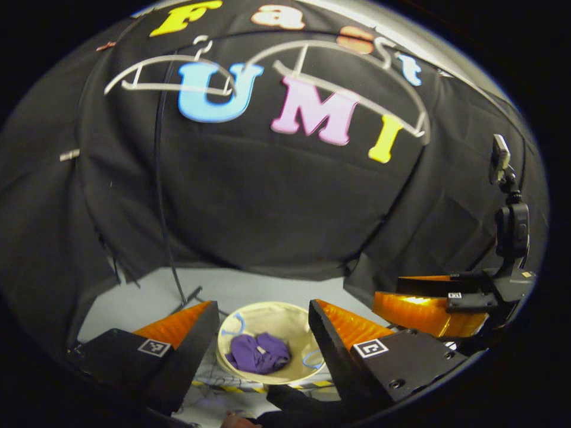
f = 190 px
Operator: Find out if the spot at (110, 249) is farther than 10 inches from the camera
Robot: yes
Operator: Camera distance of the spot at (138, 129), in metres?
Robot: 0.508 metres
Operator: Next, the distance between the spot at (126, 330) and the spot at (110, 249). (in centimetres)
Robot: 58.2 centimetres
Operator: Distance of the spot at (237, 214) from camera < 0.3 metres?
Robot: no
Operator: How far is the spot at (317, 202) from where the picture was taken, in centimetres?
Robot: 91.2 centimetres
